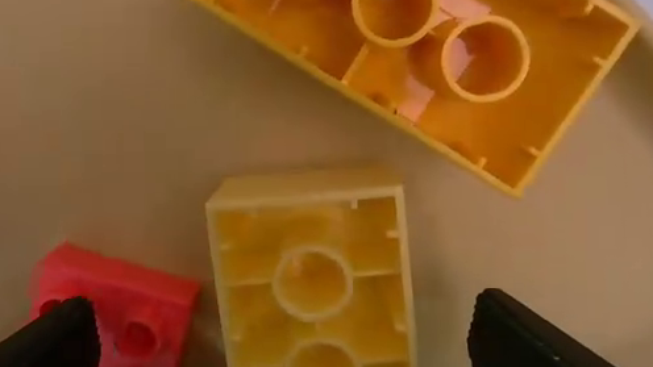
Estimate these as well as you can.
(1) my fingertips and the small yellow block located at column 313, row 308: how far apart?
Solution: 1.5 centimeters.
